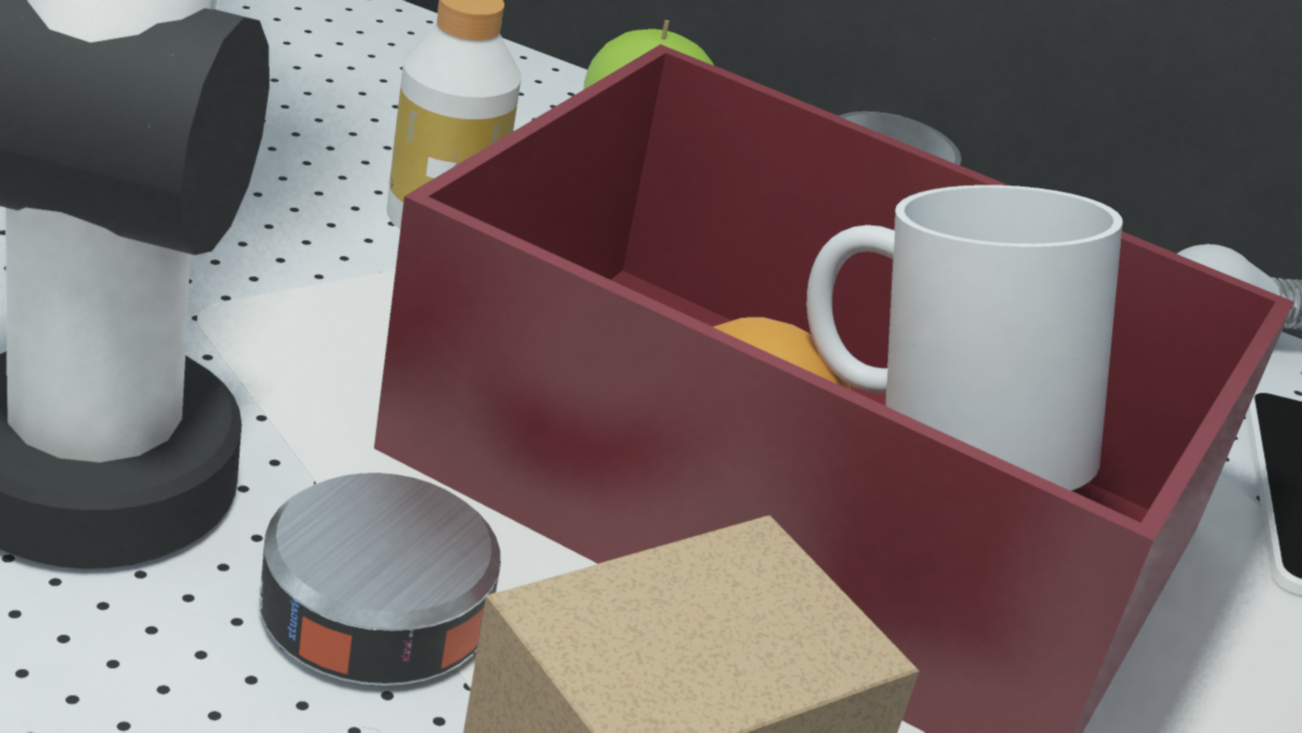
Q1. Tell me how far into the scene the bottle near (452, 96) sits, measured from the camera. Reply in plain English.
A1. The estimated depth of the bottle near (452, 96) from the camera is 89.0 cm.

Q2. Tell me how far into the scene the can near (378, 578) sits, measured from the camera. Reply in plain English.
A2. The estimated depth of the can near (378, 578) from the camera is 67.5 cm.

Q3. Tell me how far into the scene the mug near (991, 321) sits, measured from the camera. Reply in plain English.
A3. The estimated depth of the mug near (991, 321) from the camera is 68.3 cm.

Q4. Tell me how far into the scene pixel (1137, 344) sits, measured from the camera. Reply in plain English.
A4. The estimated depth of pixel (1137, 344) from the camera is 81.8 cm.

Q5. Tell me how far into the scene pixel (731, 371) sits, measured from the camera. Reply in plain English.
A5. The estimated depth of pixel (731, 371) from the camera is 68.5 cm.

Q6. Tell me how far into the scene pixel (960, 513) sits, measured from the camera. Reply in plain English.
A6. The estimated depth of pixel (960, 513) from the camera is 66.2 cm.

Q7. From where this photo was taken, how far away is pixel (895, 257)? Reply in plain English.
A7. Pixel (895, 257) lies at roughly 71.4 cm from the camera.

